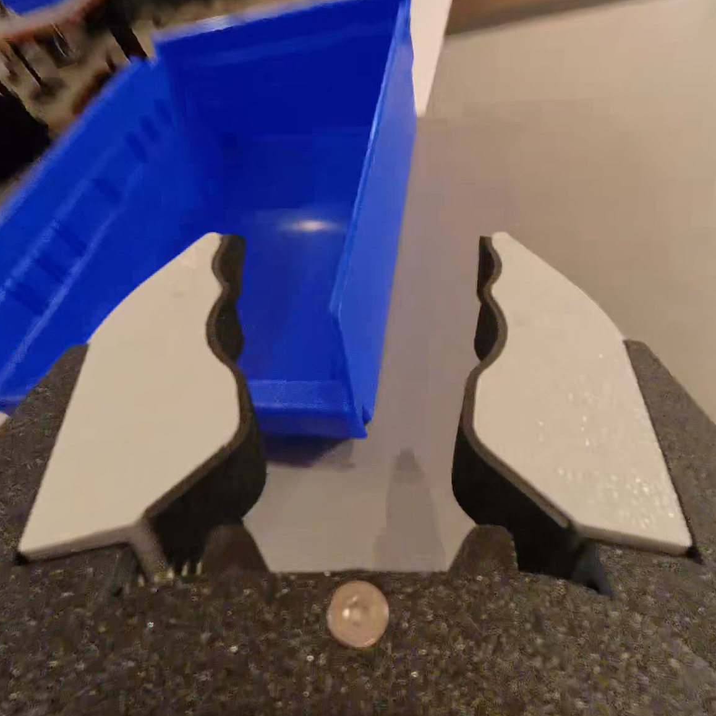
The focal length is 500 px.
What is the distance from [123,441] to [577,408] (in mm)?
68

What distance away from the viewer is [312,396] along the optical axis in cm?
21.1

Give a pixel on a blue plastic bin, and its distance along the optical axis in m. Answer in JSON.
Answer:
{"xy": [282, 131], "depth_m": 0.414}

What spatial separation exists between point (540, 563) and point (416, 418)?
0.181m

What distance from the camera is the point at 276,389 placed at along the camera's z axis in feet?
0.712

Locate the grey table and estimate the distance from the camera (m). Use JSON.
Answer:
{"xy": [700, 195], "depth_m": 0.275}

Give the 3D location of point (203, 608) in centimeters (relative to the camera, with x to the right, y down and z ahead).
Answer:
(-1.5, 2.4, 5.5)

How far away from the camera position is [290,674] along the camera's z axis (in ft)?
0.168

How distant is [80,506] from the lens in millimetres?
67

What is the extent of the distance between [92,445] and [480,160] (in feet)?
1.094

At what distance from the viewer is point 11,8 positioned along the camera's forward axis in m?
1.726

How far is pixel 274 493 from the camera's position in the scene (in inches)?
9.98

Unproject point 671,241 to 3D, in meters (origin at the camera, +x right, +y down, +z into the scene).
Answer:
(0.173, -0.066, 0.265)

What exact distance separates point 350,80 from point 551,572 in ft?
1.259

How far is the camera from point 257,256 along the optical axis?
0.346 metres

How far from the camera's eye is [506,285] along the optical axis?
10.3 centimetres
